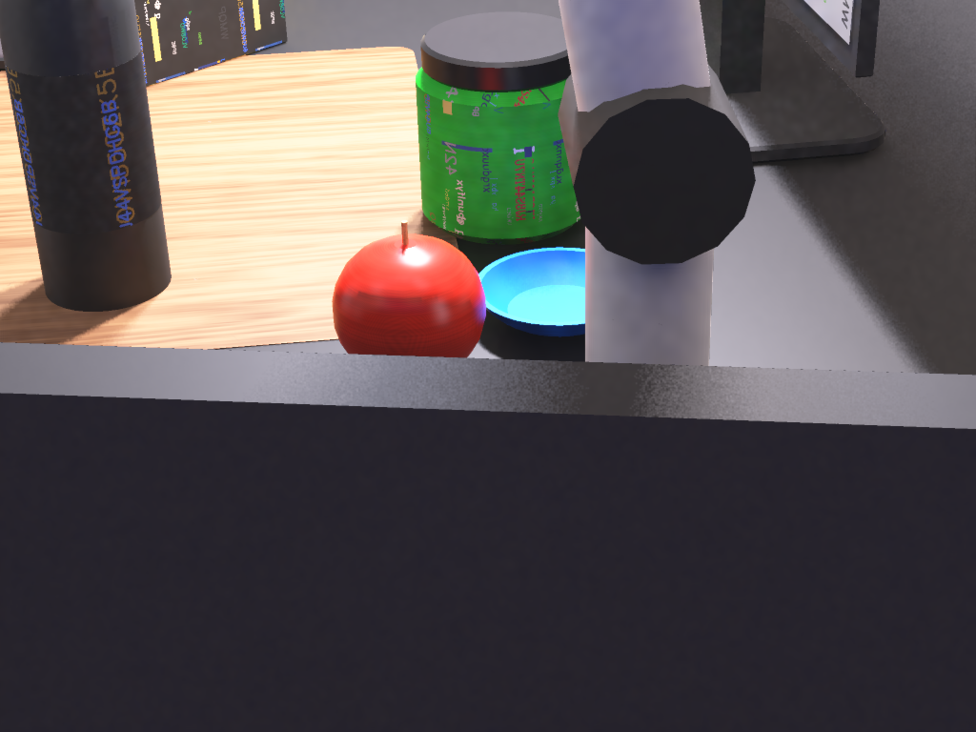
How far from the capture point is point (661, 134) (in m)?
0.542

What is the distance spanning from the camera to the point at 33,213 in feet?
2.539

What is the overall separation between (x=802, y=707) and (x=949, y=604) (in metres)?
0.039

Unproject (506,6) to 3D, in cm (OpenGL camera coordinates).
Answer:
(1.3, 25.0, -116.9)

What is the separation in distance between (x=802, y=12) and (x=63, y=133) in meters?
0.341

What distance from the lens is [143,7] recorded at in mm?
1023

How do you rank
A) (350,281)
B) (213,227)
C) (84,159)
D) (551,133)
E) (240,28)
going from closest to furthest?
(350,281), (84,159), (551,133), (213,227), (240,28)

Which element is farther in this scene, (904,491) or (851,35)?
(851,35)

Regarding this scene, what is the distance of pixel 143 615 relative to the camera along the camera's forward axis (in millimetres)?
352

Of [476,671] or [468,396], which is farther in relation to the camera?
[476,671]

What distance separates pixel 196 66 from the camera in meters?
1.067

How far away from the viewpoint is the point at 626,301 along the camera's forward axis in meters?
0.586

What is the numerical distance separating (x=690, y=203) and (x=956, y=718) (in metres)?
0.249

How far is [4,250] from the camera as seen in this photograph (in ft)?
2.773

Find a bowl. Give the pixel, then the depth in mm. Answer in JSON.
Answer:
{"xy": [538, 291], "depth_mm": 782}

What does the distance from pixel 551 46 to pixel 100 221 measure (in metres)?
0.228

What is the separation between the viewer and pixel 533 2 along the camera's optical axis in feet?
3.853

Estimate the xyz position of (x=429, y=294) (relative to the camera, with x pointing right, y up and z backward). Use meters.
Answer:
(-0.024, 0.029, -0.684)
